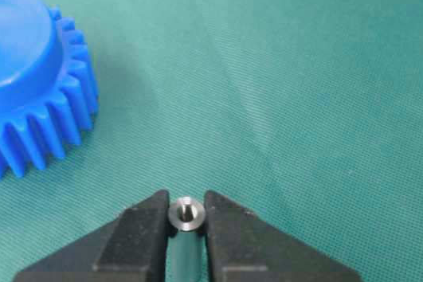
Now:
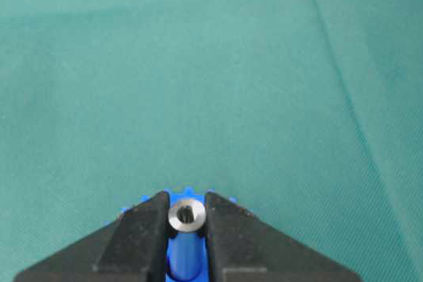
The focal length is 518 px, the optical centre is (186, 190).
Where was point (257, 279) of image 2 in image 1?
on the gripper
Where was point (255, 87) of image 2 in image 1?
out of view
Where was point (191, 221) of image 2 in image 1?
moved
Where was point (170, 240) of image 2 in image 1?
moved
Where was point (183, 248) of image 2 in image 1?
moved
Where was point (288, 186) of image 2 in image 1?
[109, 12]
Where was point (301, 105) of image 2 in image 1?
out of view
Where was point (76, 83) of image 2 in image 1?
out of view
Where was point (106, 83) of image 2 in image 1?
out of view
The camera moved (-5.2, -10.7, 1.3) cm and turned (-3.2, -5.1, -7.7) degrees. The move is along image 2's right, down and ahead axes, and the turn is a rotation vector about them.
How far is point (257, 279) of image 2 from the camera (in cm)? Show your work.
Same point in image 1: it moves with the camera, so can't triangulate
Depth by eye ≈ 9.3 cm
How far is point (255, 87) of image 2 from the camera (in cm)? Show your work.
Same point in image 1: out of view, so can't triangulate
Depth by eye ≈ 27.8 cm
